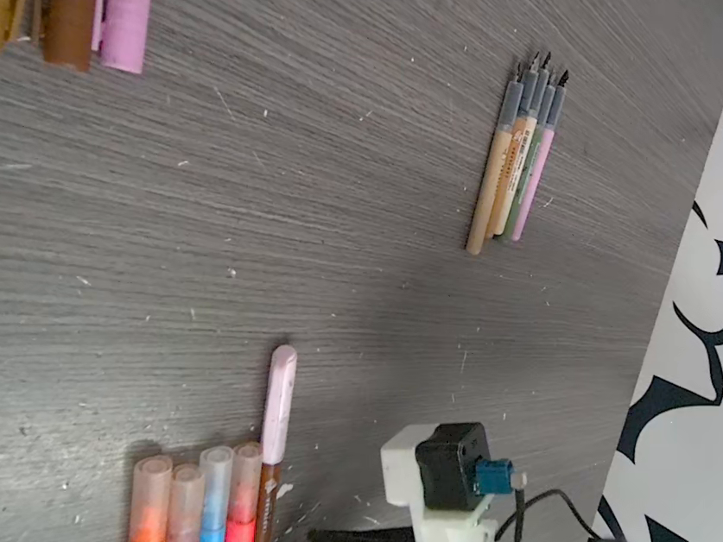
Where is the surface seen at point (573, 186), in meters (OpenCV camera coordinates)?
(0.183, -0.068, 0.470)

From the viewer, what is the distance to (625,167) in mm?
523

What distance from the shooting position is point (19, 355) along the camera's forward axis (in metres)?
0.24

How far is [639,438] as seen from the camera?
744 millimetres

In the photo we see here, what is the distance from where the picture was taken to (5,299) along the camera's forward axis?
0.23 meters

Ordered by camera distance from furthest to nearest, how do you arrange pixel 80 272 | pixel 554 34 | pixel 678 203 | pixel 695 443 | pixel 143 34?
pixel 695 443
pixel 678 203
pixel 554 34
pixel 80 272
pixel 143 34

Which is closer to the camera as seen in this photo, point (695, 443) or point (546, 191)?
point (546, 191)

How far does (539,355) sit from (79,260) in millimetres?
384

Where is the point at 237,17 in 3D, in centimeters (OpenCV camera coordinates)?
(-5.0, -10.2, 25.5)

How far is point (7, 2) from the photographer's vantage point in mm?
197

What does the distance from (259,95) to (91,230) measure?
87mm

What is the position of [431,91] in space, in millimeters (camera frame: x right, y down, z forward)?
(43, -100, 336)

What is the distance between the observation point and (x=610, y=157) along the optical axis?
49.9cm

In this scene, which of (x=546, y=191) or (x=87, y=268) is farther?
(x=546, y=191)

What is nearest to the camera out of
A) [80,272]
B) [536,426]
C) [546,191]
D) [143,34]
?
[143,34]

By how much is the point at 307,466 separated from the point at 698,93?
0.55 m

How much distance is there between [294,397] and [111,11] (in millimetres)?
198

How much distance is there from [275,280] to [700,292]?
0.64 metres

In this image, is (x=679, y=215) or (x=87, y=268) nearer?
(x=87, y=268)

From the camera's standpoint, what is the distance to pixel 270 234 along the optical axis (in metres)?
0.29

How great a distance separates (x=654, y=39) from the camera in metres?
0.49

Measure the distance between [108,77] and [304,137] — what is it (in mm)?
90

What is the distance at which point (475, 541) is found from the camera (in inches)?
10.98
